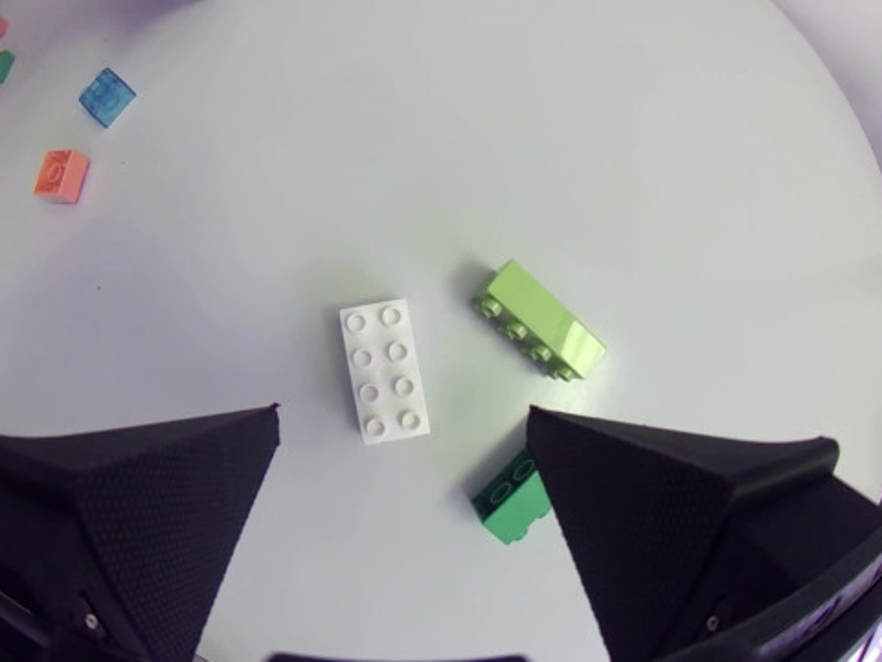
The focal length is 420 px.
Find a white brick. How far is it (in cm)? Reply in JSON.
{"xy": [390, 370], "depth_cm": 18.7}
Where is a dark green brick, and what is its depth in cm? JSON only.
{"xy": [509, 501], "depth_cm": 17.1}
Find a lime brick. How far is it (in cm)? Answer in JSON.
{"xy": [541, 319], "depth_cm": 18.0}
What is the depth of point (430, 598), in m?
0.194
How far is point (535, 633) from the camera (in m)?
0.194
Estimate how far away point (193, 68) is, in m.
0.217
